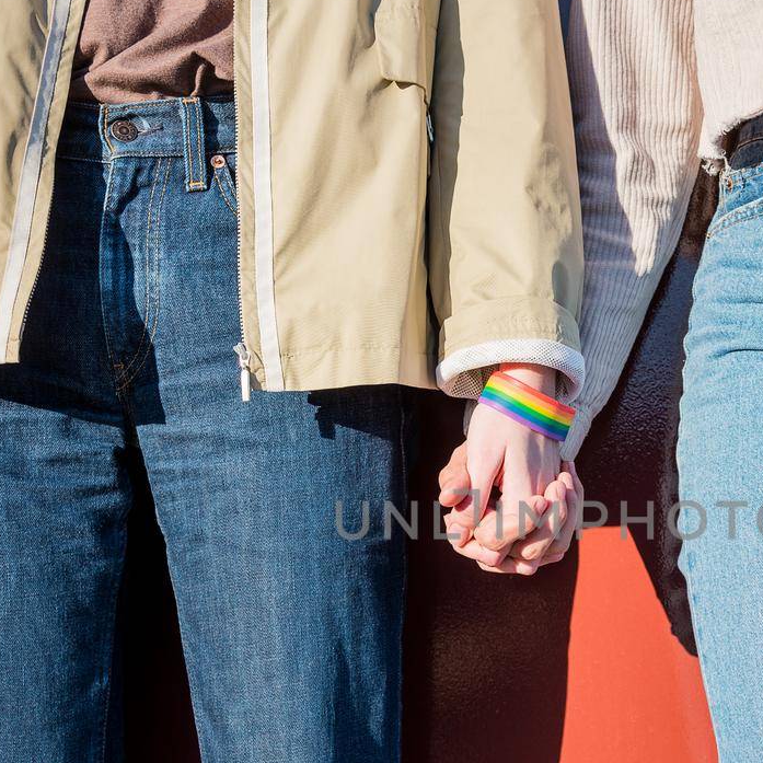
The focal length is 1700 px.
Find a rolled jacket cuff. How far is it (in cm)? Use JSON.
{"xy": [510, 354], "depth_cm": 133.0}
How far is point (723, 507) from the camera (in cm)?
130.1
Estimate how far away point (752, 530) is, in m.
1.270
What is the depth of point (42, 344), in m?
1.366
